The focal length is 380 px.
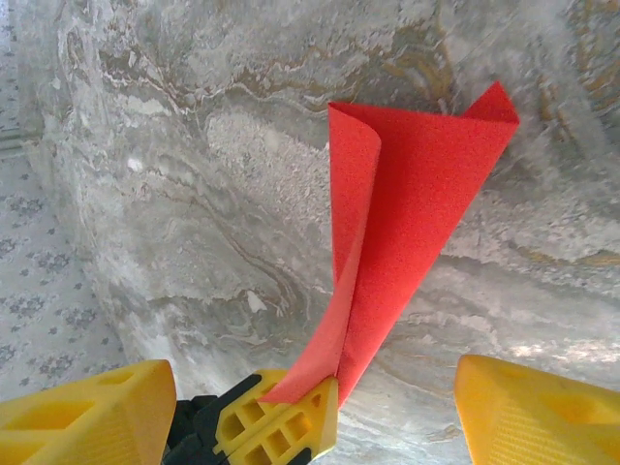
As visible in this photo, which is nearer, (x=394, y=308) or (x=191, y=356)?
(x=394, y=308)

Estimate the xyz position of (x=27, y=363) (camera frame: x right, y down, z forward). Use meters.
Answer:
(-0.479, 0.221, 0.632)

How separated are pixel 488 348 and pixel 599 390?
0.293 feet

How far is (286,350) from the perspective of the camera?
272 millimetres

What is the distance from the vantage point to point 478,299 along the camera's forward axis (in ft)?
0.497

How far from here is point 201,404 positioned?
0.748ft

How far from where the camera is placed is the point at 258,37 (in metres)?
0.185

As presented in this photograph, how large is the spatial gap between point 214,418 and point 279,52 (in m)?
0.181

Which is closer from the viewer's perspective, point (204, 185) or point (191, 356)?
point (204, 185)

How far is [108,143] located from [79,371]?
0.494 meters

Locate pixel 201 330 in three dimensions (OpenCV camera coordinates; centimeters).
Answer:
(-11.0, 9.7, 37.6)

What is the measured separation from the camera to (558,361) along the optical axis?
0.452 feet

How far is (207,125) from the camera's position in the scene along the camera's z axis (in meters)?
0.242

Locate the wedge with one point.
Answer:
[407,213]

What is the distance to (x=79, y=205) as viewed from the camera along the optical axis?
1.759ft

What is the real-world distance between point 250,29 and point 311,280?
13.8 centimetres

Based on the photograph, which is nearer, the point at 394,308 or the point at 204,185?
the point at 394,308

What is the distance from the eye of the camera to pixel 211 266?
12.16 inches
